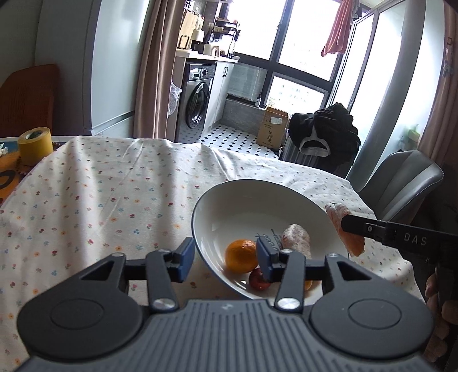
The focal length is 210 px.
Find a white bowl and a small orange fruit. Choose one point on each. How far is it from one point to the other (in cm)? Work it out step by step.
White bowl: at (236, 209), depth ≈ 29.8 cm
Small orange fruit: at (240, 259), depth ≈ 21.2 cm
Difference across the image ≈ 4.4 cm
Depth difference = 29.8 − 21.2 = 8.6 cm
Distance = √(difference across the image² + depth difference²) = √(4.4² + 8.6²) = 9.7 cm
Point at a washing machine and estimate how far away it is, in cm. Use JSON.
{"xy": [197, 76], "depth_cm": 153.9}
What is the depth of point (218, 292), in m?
0.204
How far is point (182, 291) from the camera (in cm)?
19.5
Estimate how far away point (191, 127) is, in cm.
183.6
